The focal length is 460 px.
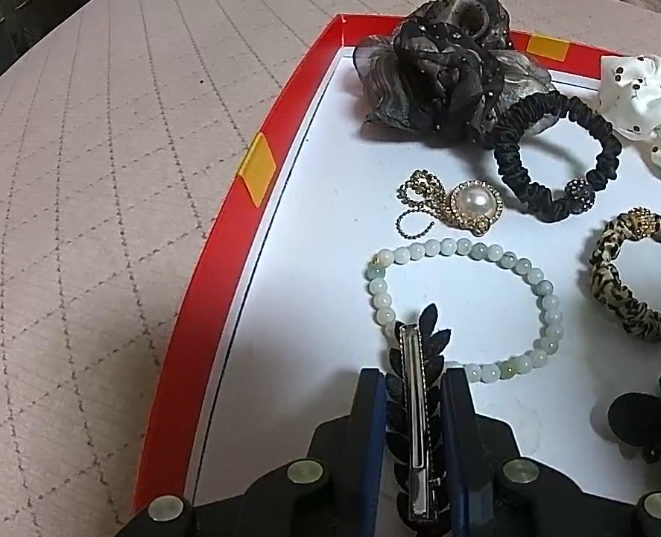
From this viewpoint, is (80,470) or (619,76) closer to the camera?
(80,470)

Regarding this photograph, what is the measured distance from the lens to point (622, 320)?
133 millimetres

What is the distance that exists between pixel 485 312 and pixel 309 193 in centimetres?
8.5

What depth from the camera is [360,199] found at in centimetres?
18.0

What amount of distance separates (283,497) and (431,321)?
3.16 inches

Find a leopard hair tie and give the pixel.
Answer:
[650, 281]

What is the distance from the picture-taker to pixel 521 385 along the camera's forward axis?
0.127 meters

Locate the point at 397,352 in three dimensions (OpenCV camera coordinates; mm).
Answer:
(20, 25, 136)

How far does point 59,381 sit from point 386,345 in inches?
4.78

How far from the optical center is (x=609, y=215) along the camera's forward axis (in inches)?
6.48

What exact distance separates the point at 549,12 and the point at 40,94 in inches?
17.20

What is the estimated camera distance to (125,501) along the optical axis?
0.393 feet

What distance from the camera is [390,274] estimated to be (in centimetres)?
15.6

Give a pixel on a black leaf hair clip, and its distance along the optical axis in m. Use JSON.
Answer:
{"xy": [419, 363], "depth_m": 0.125}

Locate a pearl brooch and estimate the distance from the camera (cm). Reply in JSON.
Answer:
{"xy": [472, 206], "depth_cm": 16.4}

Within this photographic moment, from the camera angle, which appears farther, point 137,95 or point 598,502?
point 137,95

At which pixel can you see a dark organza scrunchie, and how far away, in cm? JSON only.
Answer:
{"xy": [449, 72], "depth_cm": 16.8}

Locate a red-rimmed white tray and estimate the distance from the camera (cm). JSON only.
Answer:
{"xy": [211, 289], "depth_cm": 13.8}

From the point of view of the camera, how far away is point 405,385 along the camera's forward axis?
12.3cm

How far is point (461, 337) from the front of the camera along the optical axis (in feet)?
0.455

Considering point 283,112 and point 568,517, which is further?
point 283,112

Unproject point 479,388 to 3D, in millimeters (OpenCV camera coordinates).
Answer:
(44, 36, 128)

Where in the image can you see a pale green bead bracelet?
(472, 303)
